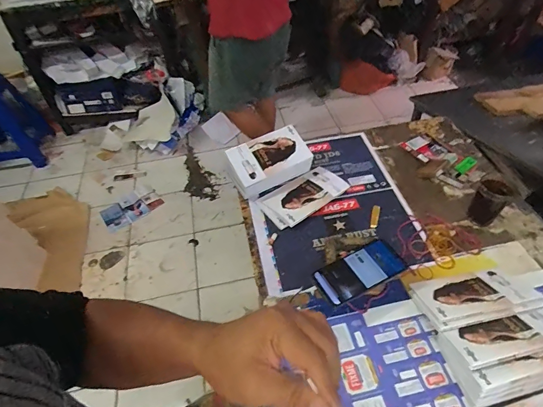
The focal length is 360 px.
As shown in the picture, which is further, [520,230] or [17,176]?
[17,176]

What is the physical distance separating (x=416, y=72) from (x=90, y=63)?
1.99 m

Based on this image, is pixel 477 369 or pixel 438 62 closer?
pixel 477 369

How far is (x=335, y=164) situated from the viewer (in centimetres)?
89.7

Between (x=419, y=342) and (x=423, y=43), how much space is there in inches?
86.13

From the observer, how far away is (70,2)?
6.694ft

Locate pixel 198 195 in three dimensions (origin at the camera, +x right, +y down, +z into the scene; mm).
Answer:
(-390, -42, 1919)

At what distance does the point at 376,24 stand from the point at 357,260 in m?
2.00

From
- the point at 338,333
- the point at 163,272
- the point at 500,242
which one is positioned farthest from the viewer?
the point at 163,272

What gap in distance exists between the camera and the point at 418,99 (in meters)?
1.53

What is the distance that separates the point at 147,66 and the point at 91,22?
378mm

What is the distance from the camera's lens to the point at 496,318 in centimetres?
56.4

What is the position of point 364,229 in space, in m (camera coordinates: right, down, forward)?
(0.194, 0.055, 0.750)

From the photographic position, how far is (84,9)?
6.804 feet

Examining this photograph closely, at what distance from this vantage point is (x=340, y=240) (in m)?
0.67

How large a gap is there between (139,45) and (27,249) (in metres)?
1.38

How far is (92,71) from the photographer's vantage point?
2192 millimetres

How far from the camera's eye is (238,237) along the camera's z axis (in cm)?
171.3

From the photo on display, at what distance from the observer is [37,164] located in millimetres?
2282

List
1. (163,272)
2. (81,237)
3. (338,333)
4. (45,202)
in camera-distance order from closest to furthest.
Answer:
(338,333)
(163,272)
(81,237)
(45,202)

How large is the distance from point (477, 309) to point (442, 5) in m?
2.17

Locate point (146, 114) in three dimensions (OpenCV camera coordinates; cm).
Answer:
(-77.9, -55.8, 225.2)

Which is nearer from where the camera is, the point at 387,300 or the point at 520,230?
the point at 387,300
